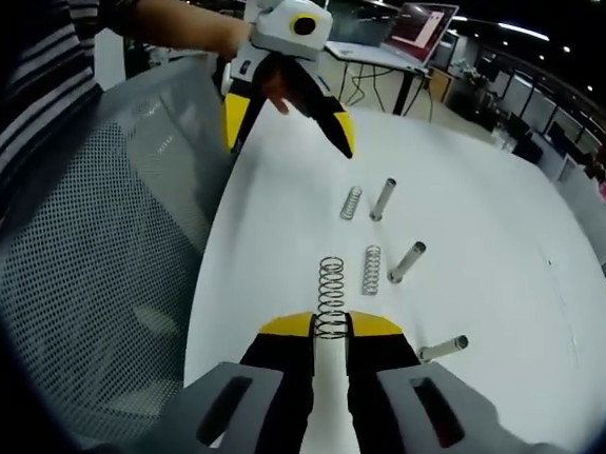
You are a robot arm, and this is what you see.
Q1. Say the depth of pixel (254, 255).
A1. Roughly 22.0 cm

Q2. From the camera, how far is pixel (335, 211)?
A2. Roughly 26.9 cm

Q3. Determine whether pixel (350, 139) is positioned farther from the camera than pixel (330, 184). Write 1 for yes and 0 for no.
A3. 0

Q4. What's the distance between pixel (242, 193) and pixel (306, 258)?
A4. Roughly 12.1 cm

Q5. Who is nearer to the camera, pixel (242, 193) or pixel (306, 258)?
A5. Pixel (306, 258)

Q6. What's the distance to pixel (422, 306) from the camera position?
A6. Roughly 19.3 cm

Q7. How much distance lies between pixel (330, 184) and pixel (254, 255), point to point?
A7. Roughly 14.6 cm

